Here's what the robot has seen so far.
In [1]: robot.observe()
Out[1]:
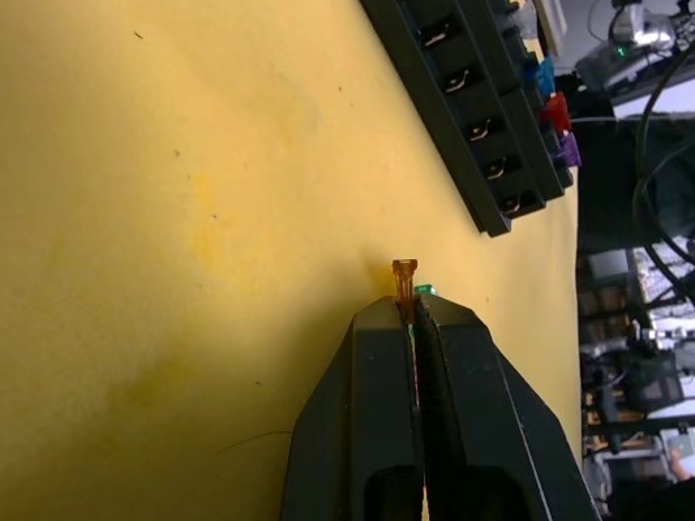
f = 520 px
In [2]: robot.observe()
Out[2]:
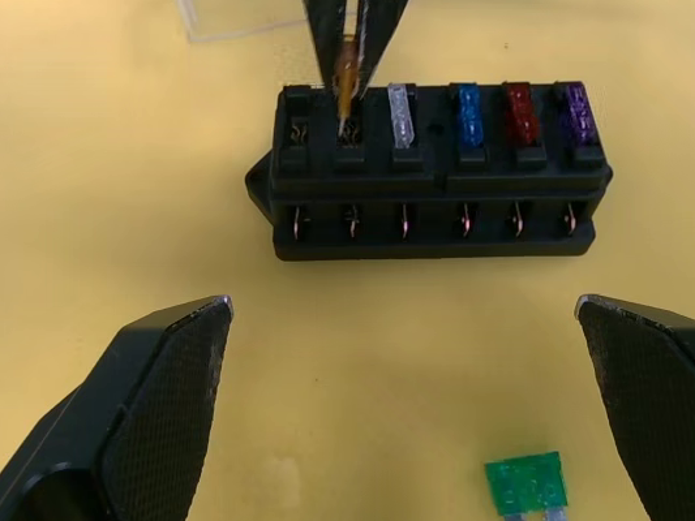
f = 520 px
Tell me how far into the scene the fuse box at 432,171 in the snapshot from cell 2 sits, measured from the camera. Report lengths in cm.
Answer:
Depth: 13.9 cm.
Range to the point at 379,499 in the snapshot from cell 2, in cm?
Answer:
Around 12.6 cm.
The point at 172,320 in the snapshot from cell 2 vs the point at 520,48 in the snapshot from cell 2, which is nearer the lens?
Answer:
The point at 172,320 in the snapshot from cell 2 is the nearer one.
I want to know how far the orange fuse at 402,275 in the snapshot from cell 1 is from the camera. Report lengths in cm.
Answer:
The camera is 10.5 cm from the orange fuse at 402,275 in the snapshot from cell 1.
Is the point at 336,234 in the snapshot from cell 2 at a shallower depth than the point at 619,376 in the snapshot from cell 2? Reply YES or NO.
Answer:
NO
